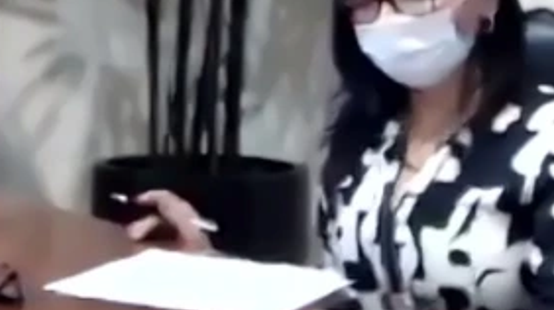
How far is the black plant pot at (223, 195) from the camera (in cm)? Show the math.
Edges: (91, 194), (307, 213)
True span ≈ 36.6 cm
Apparent span = √((307 - 91)² + (213 - 194)²) = 217 px
Focal length ≈ 1680 px
Distance from the camera = focal length · true span / apparent span = 1680 · 36.6 / 217 = 283.4 cm
